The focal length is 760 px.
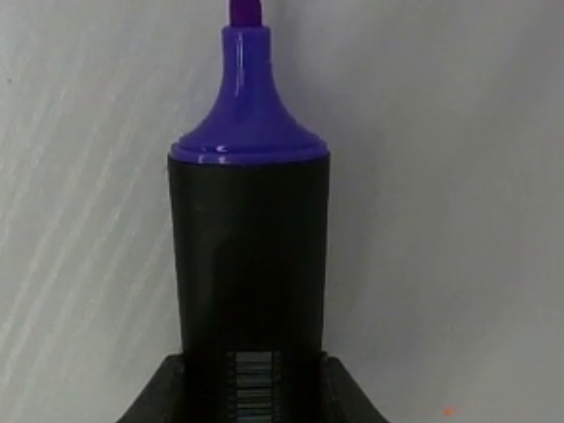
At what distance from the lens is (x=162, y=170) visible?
139mm

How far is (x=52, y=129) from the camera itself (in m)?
0.135

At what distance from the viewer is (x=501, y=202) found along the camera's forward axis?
14.6 cm

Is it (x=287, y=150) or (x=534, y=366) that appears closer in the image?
(x=287, y=150)

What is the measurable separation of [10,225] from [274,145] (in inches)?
2.09

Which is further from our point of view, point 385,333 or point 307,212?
point 385,333

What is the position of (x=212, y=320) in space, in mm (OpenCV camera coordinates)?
(-12, 19, 133)

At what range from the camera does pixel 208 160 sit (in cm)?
12.4

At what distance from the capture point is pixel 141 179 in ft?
0.456

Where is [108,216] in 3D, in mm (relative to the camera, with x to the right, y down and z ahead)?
(-32, 1, 140)

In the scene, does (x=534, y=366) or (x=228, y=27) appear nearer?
(x=228, y=27)

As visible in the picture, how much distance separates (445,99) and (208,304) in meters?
0.057

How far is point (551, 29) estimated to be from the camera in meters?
0.138

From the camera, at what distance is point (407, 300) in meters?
0.150

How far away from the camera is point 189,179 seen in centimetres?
12.6

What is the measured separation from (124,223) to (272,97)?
1.49 inches

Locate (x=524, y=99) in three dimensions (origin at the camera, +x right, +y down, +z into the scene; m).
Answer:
(0.044, -0.020, 0.141)

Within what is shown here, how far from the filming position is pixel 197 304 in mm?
133

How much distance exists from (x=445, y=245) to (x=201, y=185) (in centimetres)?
5.2

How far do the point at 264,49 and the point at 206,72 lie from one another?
0.049 feet
